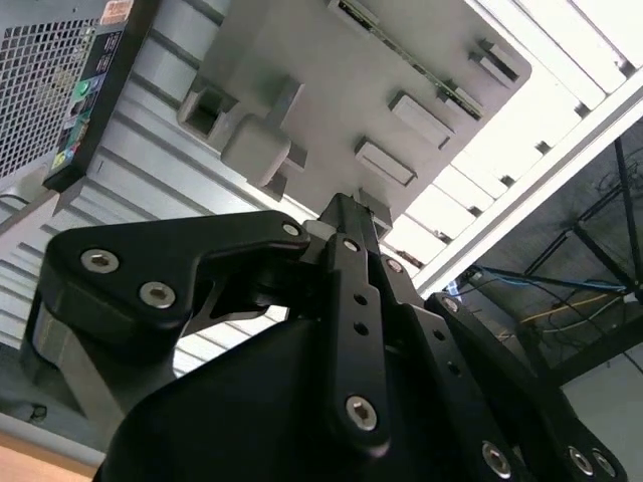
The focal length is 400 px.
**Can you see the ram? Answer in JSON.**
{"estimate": true}

